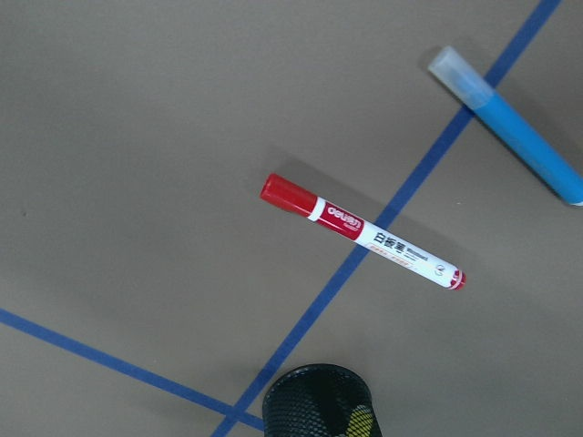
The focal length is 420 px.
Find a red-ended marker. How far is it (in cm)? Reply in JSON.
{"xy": [282, 193], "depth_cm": 23.4}
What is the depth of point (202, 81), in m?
0.22
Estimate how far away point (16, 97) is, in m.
0.22
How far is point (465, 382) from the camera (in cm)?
30.9
